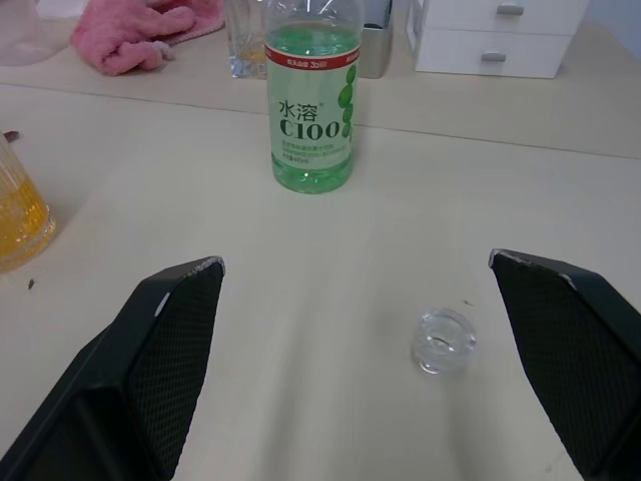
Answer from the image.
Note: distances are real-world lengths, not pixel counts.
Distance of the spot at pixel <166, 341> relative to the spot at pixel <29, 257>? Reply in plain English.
Around 10 in.

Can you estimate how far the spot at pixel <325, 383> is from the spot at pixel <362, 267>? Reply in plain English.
That's roughly 3 in.

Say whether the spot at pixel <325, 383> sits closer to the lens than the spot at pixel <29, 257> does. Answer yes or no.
Yes.

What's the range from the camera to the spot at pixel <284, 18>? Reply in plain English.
That's 9 in.

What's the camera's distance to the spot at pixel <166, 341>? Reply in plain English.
It's about 3 in away.

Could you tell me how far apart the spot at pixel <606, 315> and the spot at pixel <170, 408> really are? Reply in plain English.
~3 in

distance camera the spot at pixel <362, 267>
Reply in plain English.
It's 10 in away.

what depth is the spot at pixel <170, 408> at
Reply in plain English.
It's 3 in away.

